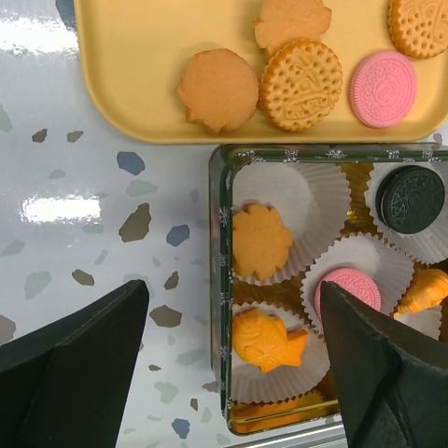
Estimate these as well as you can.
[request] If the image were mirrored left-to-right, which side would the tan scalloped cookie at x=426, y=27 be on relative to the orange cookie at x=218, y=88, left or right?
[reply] left
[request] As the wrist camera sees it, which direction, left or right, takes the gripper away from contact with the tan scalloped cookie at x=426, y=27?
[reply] left
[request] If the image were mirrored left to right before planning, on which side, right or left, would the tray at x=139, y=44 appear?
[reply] right
